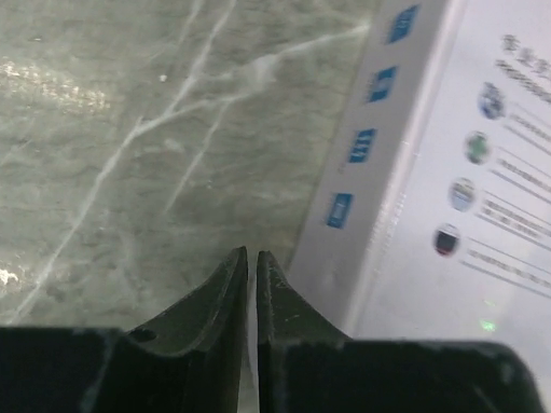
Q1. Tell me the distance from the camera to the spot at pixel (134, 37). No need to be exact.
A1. 18 cm

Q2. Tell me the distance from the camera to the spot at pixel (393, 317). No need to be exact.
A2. 16 cm

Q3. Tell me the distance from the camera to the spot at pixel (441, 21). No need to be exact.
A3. 16 cm

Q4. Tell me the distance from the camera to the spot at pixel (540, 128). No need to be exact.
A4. 19 cm

